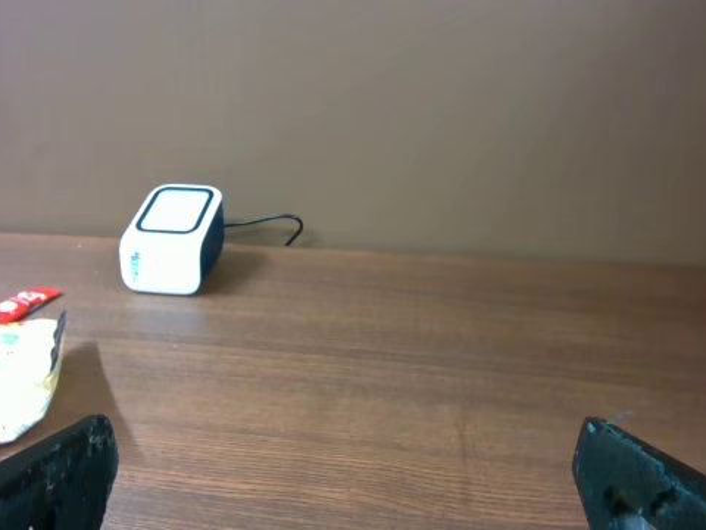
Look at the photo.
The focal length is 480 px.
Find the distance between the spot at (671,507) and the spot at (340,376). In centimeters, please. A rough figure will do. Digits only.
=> 34
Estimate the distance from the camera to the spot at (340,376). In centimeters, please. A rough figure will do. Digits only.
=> 40
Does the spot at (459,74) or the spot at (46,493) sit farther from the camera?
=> spot at (459,74)
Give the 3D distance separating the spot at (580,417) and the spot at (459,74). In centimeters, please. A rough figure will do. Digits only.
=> 38
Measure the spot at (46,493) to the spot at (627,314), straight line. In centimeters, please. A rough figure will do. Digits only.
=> 55
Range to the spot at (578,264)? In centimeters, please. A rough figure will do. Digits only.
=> 61
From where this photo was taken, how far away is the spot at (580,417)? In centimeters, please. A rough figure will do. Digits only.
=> 37
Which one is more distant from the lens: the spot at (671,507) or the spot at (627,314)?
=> spot at (627,314)
